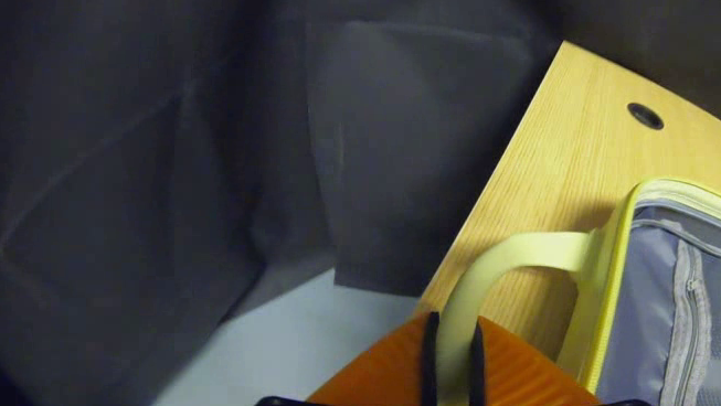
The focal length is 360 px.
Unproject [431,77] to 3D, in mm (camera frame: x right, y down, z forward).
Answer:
(105, -225, 518)

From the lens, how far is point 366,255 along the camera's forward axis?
0.887 m

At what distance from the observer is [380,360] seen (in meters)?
0.111

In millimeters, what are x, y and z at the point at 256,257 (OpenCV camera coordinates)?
(-249, 145, 801)

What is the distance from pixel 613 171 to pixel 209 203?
0.590 m

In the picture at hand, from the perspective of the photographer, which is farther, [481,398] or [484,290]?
[484,290]

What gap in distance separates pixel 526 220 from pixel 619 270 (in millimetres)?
111

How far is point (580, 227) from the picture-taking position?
235 millimetres

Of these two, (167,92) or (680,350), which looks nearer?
(680,350)

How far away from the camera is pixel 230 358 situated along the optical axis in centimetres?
87.6

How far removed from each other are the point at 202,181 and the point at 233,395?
2.331 feet

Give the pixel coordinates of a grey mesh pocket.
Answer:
(706, 342)

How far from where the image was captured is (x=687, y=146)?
0.306 metres

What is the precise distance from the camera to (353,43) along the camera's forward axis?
0.490m

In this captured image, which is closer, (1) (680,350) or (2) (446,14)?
(1) (680,350)

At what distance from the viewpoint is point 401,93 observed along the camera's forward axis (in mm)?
545

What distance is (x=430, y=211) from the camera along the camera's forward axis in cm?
73.6

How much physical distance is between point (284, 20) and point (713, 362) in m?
0.644
